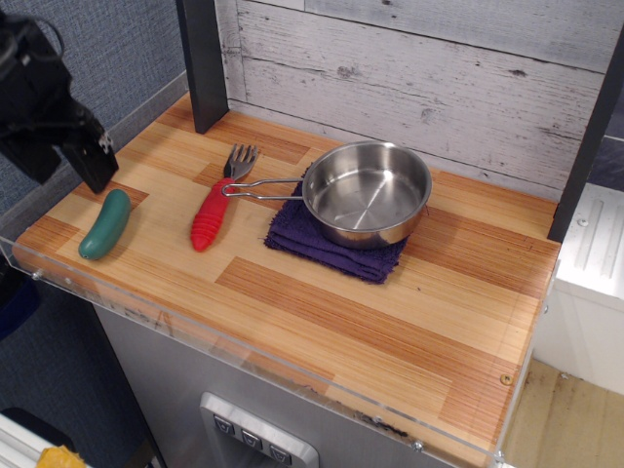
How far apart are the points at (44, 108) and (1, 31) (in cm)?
4.9
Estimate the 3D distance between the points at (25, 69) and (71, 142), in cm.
4.9
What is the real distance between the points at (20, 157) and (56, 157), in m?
0.031
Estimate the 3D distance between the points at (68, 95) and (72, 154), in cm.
3.8
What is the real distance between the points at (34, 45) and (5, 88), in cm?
3.4
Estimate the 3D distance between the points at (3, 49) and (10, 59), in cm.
0.9
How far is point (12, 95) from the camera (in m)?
0.349
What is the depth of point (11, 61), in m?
0.344
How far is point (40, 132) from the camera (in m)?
0.388
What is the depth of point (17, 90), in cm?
35.1
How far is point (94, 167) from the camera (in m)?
0.386
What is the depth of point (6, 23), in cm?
35.6
